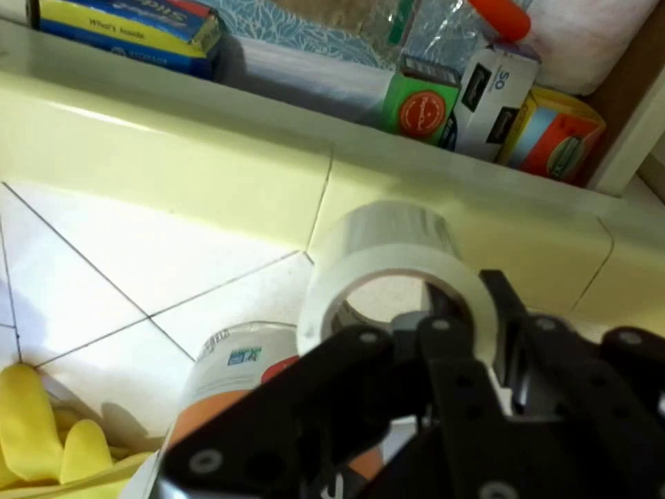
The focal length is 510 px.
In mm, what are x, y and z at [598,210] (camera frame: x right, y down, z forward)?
(161, -24, 298)

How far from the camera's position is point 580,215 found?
27.5cm

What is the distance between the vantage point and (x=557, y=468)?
81 mm

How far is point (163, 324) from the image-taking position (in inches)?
12.37

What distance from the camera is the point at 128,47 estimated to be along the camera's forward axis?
0.34 metres

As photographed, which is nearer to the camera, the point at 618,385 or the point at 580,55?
the point at 618,385

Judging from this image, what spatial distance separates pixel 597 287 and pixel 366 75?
24.3cm

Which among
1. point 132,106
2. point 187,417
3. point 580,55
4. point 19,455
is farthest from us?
point 580,55

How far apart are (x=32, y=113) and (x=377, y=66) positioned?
0.26 meters

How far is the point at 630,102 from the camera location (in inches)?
13.64

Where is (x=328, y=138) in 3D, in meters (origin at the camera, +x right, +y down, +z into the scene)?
(-0.002, -0.059, 0.272)

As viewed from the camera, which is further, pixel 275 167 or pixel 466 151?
pixel 466 151

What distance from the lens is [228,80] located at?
16.46 inches

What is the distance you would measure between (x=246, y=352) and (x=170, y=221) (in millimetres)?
83

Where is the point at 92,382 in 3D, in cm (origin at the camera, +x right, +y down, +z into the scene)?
(-15.9, 8.9, 35.1)

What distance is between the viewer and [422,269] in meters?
0.15

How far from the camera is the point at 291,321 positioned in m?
0.31

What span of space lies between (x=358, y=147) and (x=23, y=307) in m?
0.22

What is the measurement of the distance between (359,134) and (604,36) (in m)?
0.20

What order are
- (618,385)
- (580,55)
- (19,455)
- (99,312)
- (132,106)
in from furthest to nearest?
(580,55)
(19,455)
(99,312)
(132,106)
(618,385)

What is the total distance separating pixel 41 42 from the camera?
0.29 m

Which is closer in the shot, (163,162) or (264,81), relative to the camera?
(163,162)

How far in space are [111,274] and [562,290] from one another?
0.25 metres
